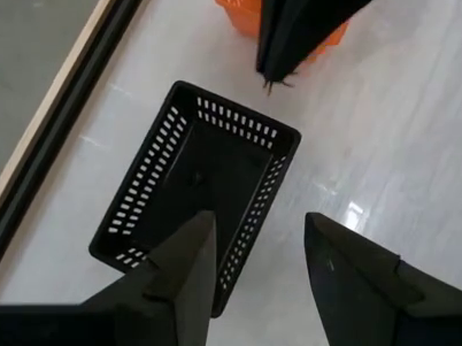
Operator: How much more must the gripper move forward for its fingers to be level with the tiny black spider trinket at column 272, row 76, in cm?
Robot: Around 12.1cm to go.
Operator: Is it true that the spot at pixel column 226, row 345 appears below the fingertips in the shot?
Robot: Yes.
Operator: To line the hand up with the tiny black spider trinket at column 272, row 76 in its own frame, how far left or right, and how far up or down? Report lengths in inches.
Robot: Aligning the claw with the tiny black spider trinket at column 272, row 76 in gripper coordinates takes 0.6in right and 1.2in up.
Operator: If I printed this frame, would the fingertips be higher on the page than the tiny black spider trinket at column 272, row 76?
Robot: No.
